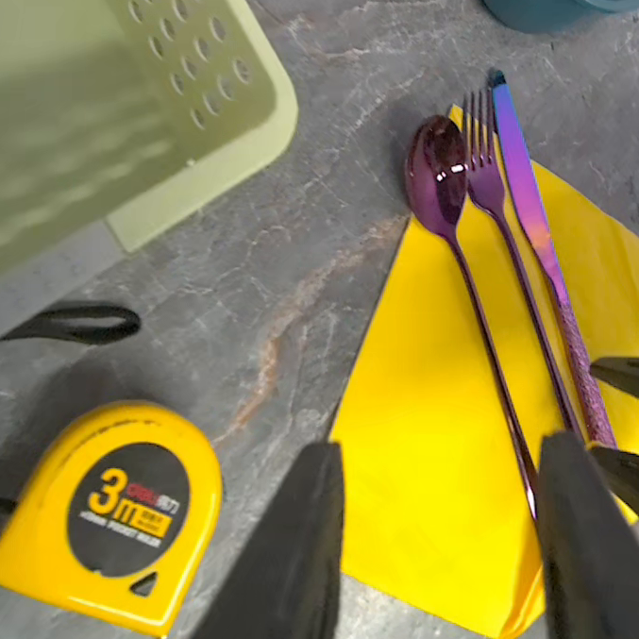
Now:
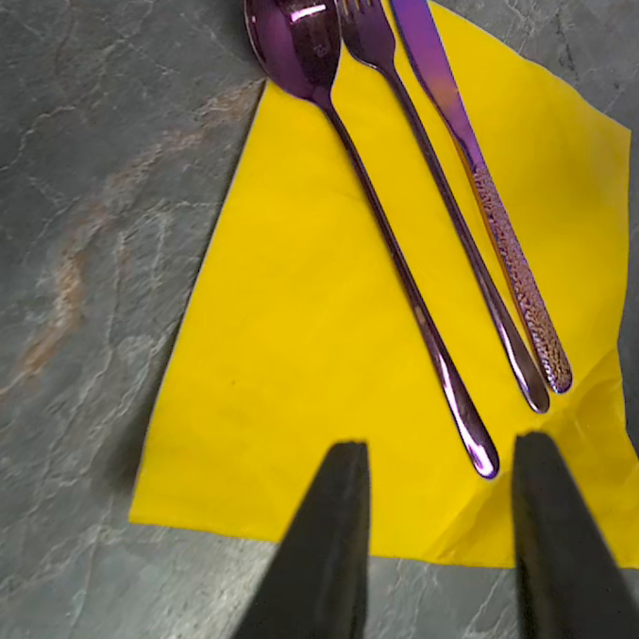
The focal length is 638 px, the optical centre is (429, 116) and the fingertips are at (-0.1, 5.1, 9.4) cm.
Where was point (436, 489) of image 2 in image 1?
[514, 576]
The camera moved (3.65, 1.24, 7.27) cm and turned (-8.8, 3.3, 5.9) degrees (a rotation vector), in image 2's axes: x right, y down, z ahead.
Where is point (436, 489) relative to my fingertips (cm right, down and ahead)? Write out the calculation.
Same point in image 1: (514, 576)
Lens distortion: small
Without the rotation = (514, 576) rotated by (8.8, -3.3, -5.9) degrees = (509, 430)
Shift in x = 509 − 436 = 73 px
Pixels from centre = 509 − 429 = 80 px
Depth = (focal length × move right − pixels from centre × move ahead) ÷ shift = (638 × 3.65 − 80 × 7.27) ÷ 73 = (2328.7 − 581.6) ÷ 73 = 1747.1 ÷ 73 = 23.9 cm
Right of the camera ≈ 0.3 cm
Down from the camera ≈ 13.1 cm
Offset = (right, down, depth) − fingertips = (0.3, 13.1, 23.9) − (-0.1, 5.1, 9.4) = (0.4, 8.0, 14.5) cm
Between the fingers? no
